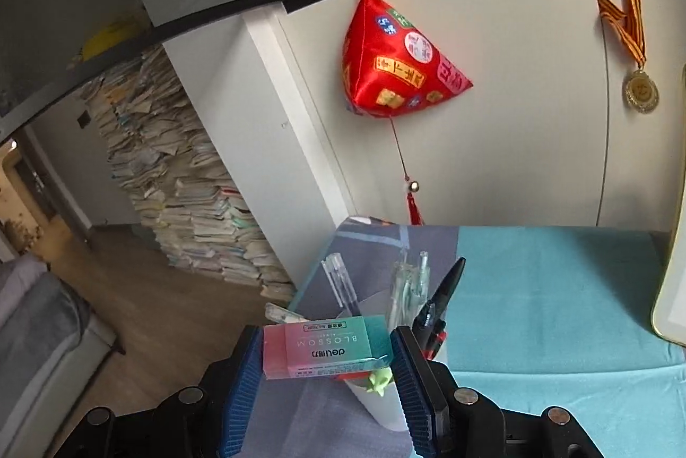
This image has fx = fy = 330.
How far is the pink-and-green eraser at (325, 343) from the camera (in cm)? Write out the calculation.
Real size ≈ 2.2 cm
Opposite edges: (324, 319), (328, 377)
Apparent size = √((328 - 324)² + (377 - 319)²) = 58 px
Distance from the camera = focal length · real size / apparent size = 330 · 2.2 / 58 = 12.5 cm
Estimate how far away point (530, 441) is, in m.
0.063
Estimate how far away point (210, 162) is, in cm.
84.4
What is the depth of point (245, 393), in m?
0.090
